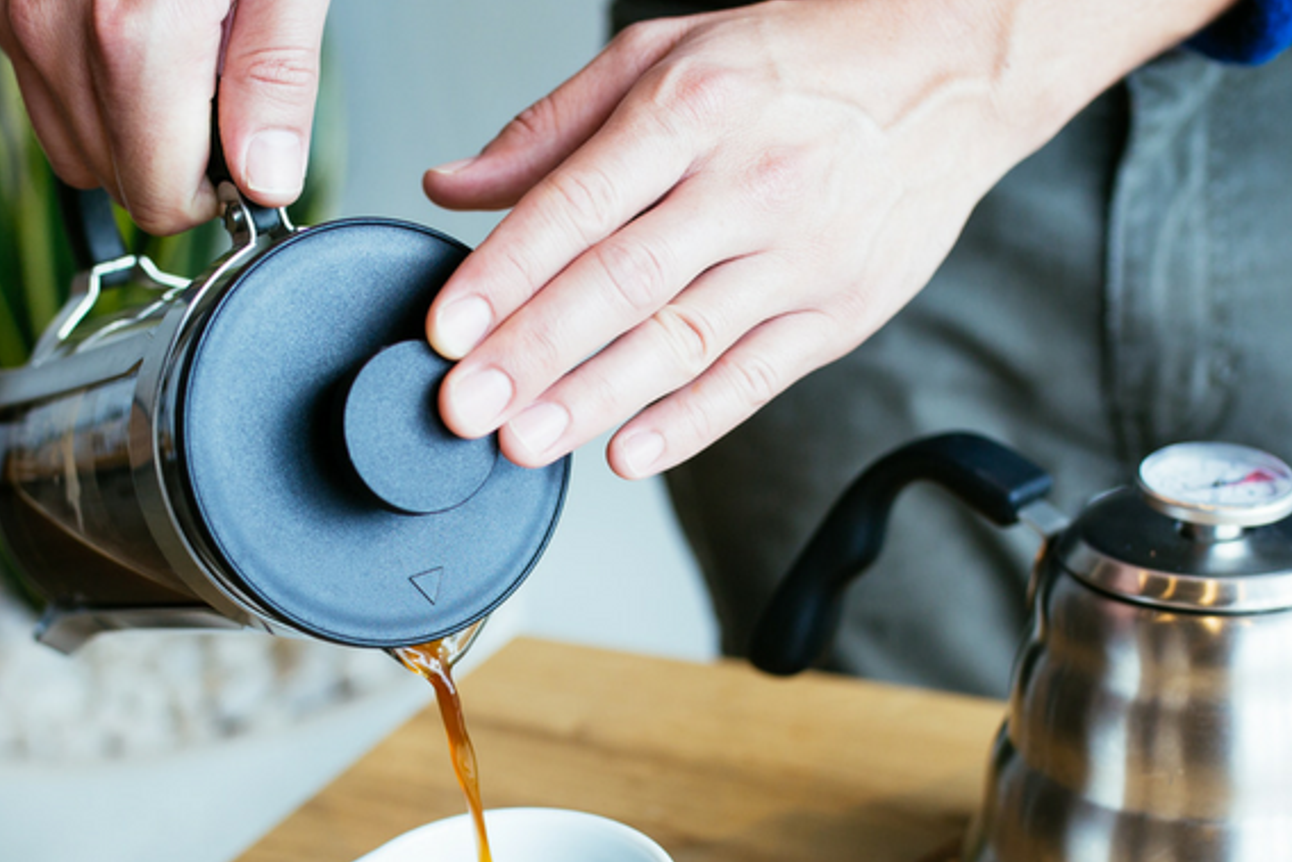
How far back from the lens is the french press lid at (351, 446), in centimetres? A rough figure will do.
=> 54
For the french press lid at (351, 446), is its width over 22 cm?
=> no
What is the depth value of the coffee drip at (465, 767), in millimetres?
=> 622
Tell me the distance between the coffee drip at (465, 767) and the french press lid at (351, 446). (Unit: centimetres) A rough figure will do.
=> 12
